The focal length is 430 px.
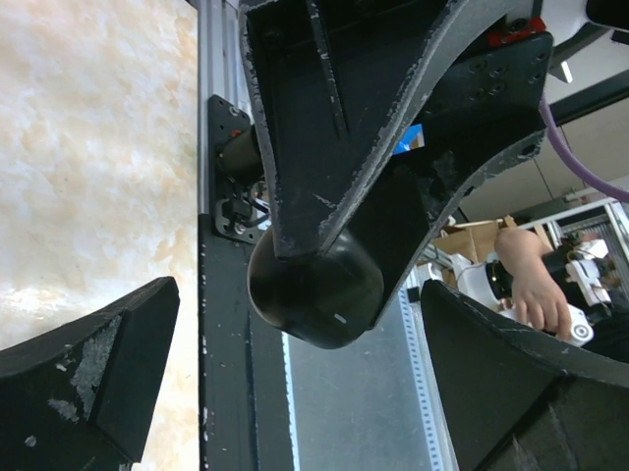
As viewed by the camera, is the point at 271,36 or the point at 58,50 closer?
the point at 271,36

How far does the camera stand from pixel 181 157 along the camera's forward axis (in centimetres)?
47.5

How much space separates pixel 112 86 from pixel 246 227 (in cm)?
20.8

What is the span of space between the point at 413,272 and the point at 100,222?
0.688 metres

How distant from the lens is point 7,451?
0.062m

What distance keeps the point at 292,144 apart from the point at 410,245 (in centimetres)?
7.5

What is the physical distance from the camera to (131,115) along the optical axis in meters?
0.433

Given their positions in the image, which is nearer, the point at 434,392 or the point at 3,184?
the point at 3,184

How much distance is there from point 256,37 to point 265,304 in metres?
0.082

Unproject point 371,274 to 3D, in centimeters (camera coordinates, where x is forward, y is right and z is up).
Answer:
(14.2, 1.9, -1.3)

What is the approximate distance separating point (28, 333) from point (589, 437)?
13.15 inches

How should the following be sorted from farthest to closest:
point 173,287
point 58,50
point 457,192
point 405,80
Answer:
point 58,50, point 457,192, point 173,287, point 405,80

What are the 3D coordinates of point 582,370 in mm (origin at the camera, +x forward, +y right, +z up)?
(74, 46, -23)

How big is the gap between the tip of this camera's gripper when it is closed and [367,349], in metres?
0.536

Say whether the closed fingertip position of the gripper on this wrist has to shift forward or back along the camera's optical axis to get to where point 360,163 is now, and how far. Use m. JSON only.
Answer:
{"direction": "back", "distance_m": 0.037}

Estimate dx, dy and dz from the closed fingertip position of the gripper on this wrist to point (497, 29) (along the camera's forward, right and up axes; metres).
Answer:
(0.008, 0.074, 0.095)

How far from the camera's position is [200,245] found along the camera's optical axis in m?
0.454

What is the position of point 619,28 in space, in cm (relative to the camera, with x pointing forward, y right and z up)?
(16.1, 11.3, 7.7)

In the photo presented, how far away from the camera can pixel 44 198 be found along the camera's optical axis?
0.330 m

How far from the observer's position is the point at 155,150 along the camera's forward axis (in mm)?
446

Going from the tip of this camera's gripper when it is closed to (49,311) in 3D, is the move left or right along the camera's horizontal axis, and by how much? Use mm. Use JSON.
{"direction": "left", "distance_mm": 191}

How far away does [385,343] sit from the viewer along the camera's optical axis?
2.322 feet

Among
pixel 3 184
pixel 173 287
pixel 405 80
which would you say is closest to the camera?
pixel 405 80

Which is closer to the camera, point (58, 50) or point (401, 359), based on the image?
point (58, 50)

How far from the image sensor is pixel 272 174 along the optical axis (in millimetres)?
119

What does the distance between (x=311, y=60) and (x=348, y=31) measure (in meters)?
0.014

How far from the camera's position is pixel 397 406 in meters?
0.671
